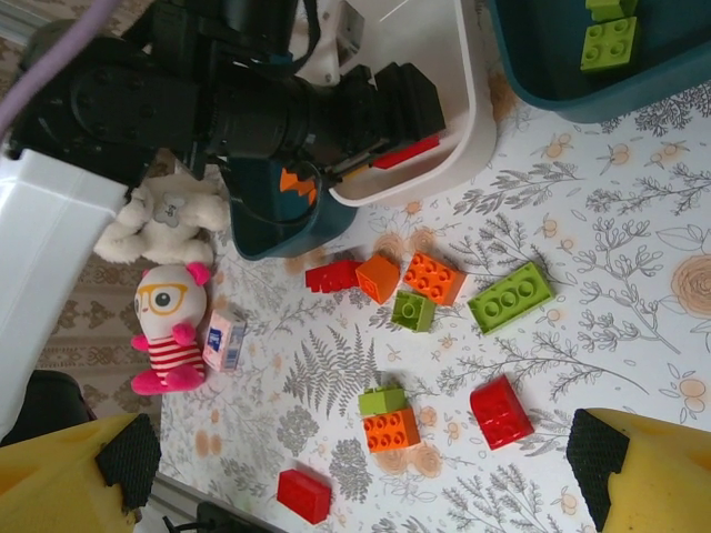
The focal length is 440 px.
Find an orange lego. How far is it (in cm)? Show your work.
Pixel: (428, 277)
Edge pixels: (408, 268), (458, 292)
Size in pixels = sqrt((458 - 408)**2 + (292 - 268)**2) = 55 px
Physical size ~ 5.1 cm
Depth = focal length * physical size / size in pixels = 440 * 5.1 / 55 = 40.8 cm
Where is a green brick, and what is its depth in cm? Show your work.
Pixel: (517, 294)
Edge pixels: (474, 317), (545, 278)
Size in pixels = sqrt((545 - 474)**2 + (317 - 278)**2) = 81 px
Physical size ~ 6.6 cm
Depth = focal length * physical size / size in pixels = 440 * 6.6 / 81 = 35.9 cm
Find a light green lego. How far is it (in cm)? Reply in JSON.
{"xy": [611, 41], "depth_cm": 30.1}
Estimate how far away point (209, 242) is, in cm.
68.9
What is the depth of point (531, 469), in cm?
32.7
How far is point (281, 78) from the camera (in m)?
0.271
